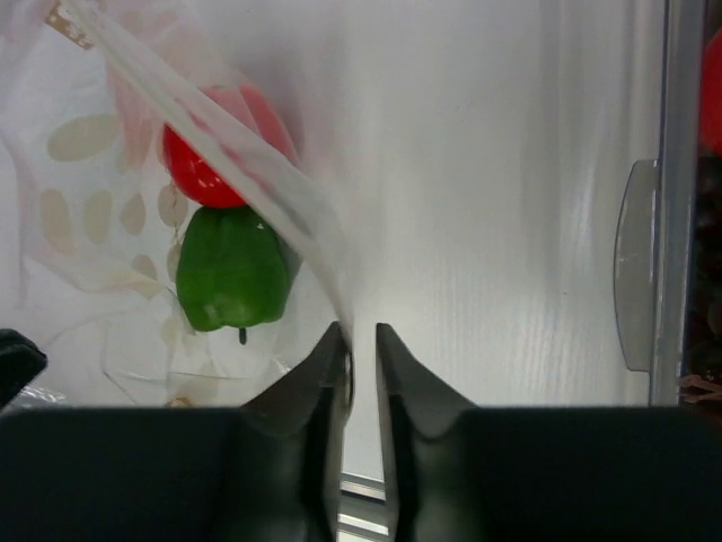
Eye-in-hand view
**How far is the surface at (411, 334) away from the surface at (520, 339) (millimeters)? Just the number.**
76

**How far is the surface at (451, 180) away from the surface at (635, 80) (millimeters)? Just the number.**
113

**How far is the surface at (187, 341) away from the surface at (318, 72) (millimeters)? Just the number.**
242

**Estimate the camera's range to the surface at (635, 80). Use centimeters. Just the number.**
24.0

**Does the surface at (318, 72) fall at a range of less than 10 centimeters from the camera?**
No.

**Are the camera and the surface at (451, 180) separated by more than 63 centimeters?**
No.

